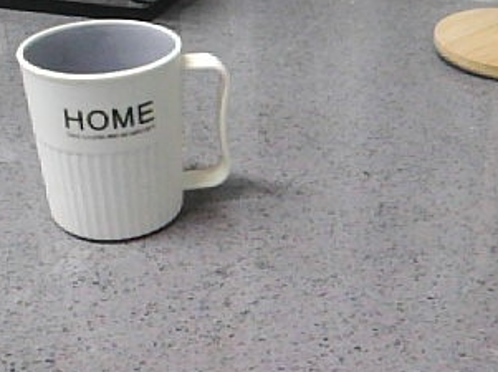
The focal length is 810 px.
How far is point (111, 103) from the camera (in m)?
0.36
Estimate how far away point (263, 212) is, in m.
0.44
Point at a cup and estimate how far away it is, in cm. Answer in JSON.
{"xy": [101, 80], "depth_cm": 35.2}
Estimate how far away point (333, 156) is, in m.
0.49
